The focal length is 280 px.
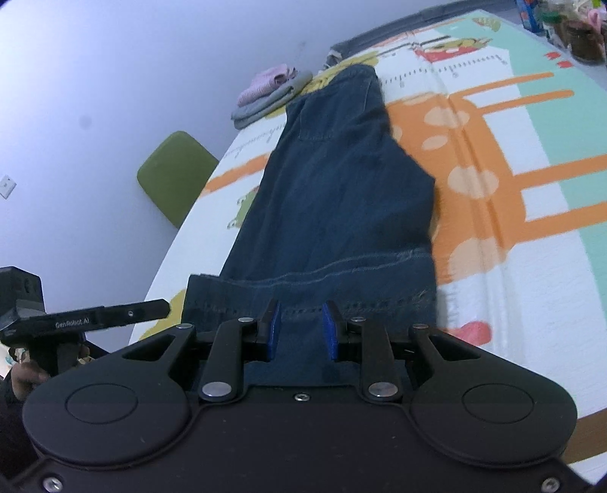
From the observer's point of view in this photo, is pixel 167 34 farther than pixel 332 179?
Yes

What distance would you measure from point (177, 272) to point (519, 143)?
58.0 centimetres

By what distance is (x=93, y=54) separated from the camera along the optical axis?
3.519ft

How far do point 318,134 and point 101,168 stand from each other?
4.257ft

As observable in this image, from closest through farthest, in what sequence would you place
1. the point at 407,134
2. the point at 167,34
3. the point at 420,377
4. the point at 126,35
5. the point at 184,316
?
1. the point at 420,377
2. the point at 184,316
3. the point at 407,134
4. the point at 126,35
5. the point at 167,34

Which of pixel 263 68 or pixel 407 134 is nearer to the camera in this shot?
pixel 407 134

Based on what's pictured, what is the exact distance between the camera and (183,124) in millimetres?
1536

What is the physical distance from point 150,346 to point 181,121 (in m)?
1.77

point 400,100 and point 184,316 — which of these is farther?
point 400,100

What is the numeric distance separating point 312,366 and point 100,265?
138.0 centimetres

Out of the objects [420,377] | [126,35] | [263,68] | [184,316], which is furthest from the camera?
[263,68]

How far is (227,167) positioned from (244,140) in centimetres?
11.6

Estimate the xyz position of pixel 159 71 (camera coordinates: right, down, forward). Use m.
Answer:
(-0.872, -1.055, 1.404)

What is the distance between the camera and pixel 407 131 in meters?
0.37

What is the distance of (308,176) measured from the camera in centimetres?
39.4

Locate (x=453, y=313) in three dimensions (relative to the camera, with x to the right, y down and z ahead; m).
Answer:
(0.119, 0.056, 0.197)

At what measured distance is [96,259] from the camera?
1.16m

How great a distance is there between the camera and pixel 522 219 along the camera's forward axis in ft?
0.68

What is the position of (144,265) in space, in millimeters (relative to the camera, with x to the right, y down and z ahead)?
(-807, 124, 1342)

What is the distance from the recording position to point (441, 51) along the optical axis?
20.04 inches

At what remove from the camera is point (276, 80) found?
2.545ft

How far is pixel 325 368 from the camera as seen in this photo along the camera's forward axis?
0.645 ft

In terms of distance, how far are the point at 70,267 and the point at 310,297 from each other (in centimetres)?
136.9
